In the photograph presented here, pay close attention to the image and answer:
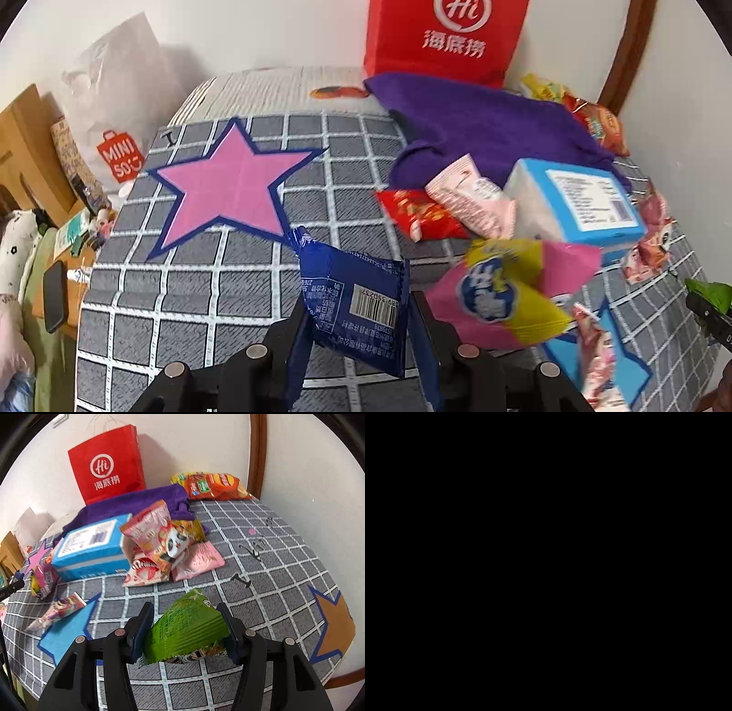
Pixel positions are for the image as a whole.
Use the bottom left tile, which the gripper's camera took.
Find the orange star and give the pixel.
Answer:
(333, 626)

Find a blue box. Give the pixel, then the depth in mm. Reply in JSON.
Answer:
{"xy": [91, 549], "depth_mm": 168}

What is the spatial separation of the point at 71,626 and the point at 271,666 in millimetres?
267

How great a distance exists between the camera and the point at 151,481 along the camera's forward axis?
472 millimetres

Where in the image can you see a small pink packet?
(59, 610)

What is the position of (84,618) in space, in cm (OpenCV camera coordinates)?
(-14.6, 7.0, 15.5)

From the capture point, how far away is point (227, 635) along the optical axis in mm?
74

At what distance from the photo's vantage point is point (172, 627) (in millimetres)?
76

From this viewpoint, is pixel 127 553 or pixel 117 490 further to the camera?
pixel 117 490

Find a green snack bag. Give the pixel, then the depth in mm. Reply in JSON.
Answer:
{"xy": [187, 628], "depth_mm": 72}

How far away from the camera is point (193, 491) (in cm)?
33.4

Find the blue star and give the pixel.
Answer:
[66, 630]

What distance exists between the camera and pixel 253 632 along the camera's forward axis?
0.073 metres

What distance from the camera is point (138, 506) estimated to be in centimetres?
35.2

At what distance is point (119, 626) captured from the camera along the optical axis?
5.77 inches

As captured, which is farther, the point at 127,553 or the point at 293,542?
the point at 293,542

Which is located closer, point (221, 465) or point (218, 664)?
point (218, 664)

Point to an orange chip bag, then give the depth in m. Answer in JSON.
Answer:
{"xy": [214, 486], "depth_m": 0.339}

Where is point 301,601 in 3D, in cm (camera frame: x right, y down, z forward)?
(17.1, 4.7, 15.0)

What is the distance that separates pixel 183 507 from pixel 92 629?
268mm

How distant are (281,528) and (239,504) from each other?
14.1cm

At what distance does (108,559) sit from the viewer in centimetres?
18.2

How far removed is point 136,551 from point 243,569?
0.534 ft
